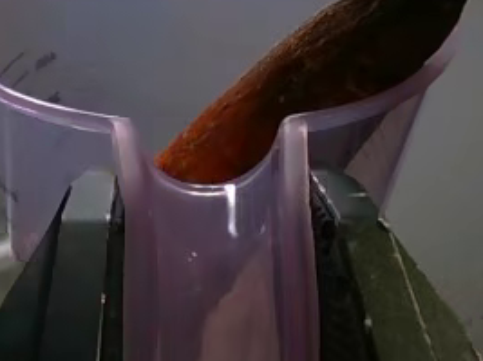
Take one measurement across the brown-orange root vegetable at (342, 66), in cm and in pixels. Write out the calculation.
Actual size ≈ 1.5 cm
Edges: (308, 20), (365, 98)
Apparent size = √((365 - 308)² + (98 - 20)²) = 97 px
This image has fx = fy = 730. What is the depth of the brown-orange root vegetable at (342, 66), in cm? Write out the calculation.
Distance = focal length × actual size / apparent size = 730 × 1.5 / 97 = 11.3 cm
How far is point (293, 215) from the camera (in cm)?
8.7
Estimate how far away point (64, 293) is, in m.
0.07
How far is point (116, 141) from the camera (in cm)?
9.8
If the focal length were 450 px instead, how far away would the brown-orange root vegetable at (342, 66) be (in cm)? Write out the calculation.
Distance = focal length × actual size / apparent size = 450 × 1.5 / 97 = 7.0 cm
